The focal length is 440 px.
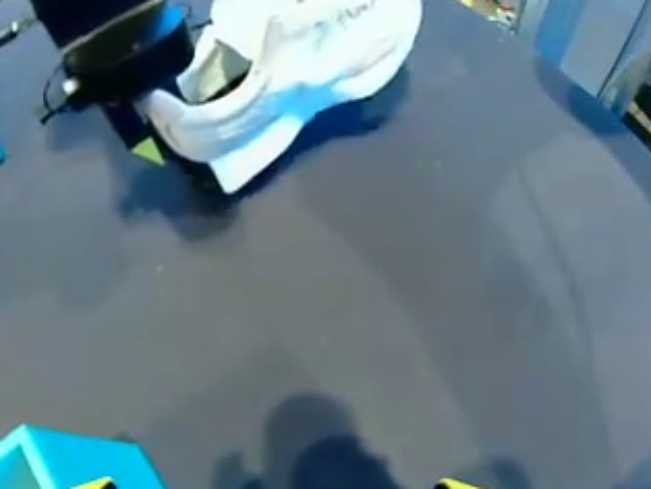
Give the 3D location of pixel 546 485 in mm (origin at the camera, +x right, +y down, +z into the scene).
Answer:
(182, 180, 277)

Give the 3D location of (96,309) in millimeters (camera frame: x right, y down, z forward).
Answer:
(-203, 53, 349)

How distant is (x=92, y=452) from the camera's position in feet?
0.715

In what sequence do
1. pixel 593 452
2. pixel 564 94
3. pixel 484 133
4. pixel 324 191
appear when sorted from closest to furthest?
pixel 593 452 < pixel 324 191 < pixel 484 133 < pixel 564 94

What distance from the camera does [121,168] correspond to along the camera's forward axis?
1.388 ft

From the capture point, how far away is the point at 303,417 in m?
0.307

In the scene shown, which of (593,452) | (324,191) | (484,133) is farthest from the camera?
(484,133)

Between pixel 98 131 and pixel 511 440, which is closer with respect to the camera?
pixel 511 440

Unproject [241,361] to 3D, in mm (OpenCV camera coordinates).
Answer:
(-65, 90, 327)

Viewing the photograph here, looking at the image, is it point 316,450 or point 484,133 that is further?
point 484,133

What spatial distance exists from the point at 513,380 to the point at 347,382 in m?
0.136

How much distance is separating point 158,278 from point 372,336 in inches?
7.42

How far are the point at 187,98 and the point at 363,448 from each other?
0.323 metres

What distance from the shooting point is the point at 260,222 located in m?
0.385

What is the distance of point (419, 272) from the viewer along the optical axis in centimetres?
36.1

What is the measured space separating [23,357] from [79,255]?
11.3cm

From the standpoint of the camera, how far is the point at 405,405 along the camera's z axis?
31.0cm

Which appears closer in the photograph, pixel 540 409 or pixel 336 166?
pixel 540 409

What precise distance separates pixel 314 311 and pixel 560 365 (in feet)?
0.706

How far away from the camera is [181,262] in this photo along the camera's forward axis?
36.9cm

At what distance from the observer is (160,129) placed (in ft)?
1.027

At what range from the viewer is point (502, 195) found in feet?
1.308

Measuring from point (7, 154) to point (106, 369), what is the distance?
349 millimetres
